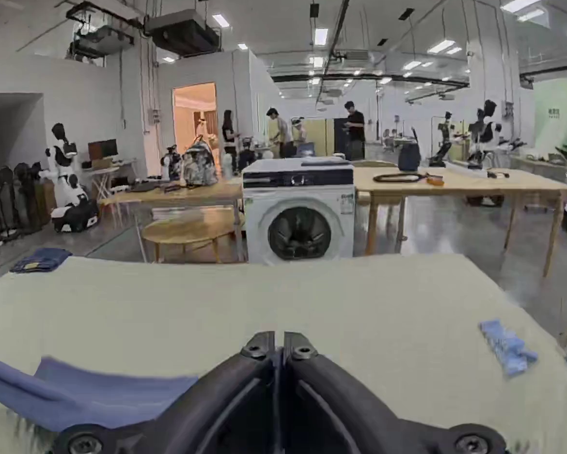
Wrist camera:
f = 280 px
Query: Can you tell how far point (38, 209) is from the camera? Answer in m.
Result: About 3.52 m
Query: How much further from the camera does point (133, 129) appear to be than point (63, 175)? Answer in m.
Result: About 2.38 m
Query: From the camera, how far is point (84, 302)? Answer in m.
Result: About 0.76 m
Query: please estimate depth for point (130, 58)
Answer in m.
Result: About 4.89 m
